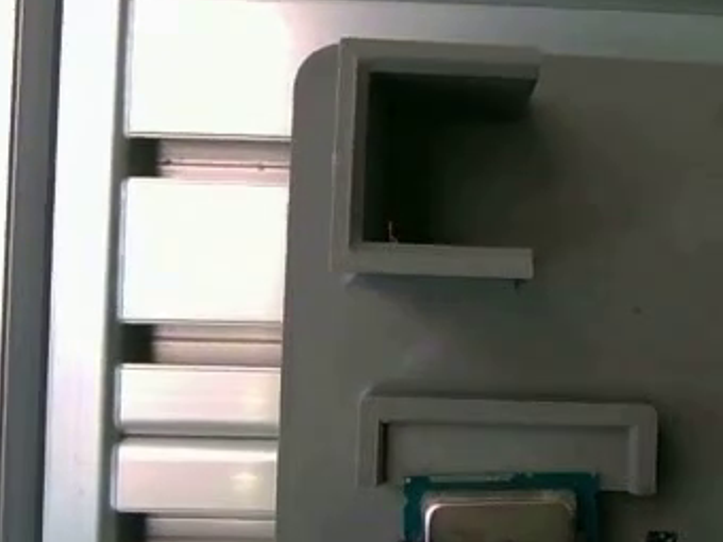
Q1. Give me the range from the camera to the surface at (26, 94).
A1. 191 millimeters.

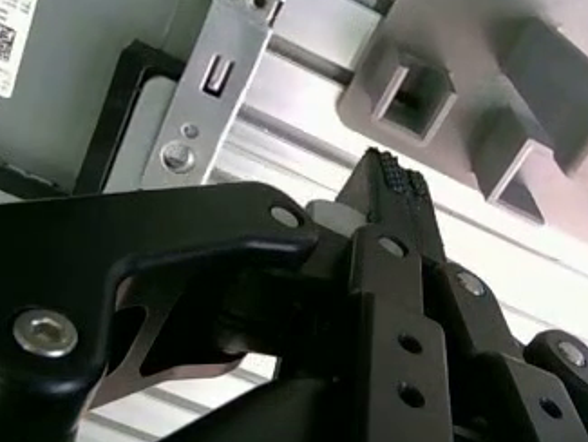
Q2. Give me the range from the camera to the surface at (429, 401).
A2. 83 millimeters.

